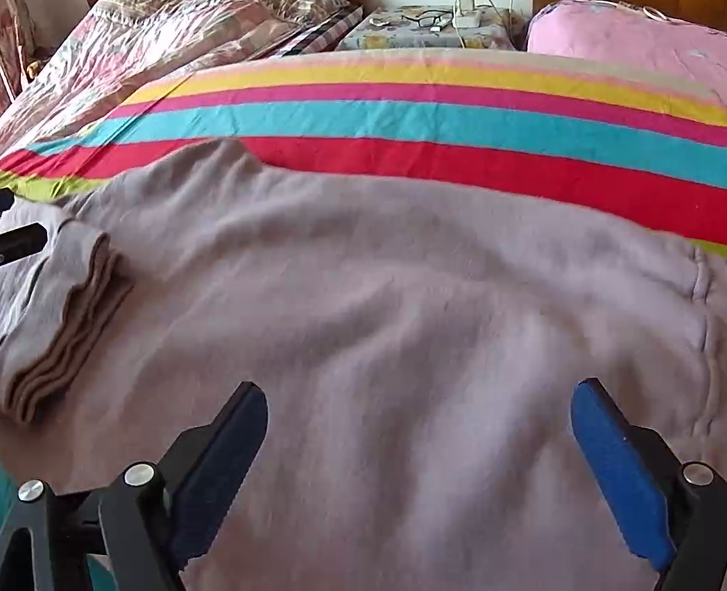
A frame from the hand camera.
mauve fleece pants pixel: (418,302)
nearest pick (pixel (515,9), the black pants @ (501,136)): Black pants not visible.
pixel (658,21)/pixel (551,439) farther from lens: Pixel (658,21).
